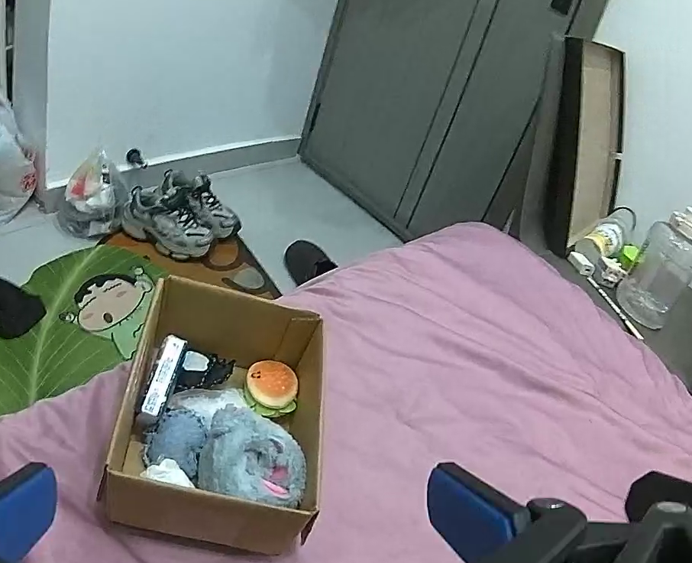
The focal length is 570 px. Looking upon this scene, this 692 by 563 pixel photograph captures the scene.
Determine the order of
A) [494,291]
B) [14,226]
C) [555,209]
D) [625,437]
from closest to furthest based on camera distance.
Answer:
[625,437] → [494,291] → [555,209] → [14,226]

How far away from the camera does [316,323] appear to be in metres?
0.511

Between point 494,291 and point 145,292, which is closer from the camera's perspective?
point 494,291

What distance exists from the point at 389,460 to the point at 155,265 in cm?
92.9

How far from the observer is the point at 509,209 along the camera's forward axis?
145.4 centimetres

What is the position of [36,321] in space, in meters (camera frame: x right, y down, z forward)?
(-0.627, 0.074, 1.037)

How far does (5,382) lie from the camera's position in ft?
2.958

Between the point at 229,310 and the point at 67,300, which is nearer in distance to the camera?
the point at 229,310

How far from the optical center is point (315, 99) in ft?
5.913

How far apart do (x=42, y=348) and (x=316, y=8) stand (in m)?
1.218

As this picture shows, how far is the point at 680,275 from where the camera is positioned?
34.42 inches

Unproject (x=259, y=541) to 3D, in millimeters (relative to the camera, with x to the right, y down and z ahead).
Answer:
(-60, 192, 388)

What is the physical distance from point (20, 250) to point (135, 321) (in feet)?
1.203

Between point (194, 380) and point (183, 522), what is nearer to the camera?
point (183, 522)

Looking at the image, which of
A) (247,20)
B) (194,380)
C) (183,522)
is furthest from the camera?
(247,20)

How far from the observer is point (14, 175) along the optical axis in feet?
3.819

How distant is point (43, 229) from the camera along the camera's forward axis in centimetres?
125.5

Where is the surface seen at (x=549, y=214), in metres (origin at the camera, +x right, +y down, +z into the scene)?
(0.384, -0.128, 1.016)

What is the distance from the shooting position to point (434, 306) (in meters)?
0.711

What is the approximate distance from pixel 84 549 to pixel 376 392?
1.072ft

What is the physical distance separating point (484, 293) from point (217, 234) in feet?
2.585

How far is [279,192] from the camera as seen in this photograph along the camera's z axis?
5.631ft

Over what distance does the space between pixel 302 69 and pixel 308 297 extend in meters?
1.240
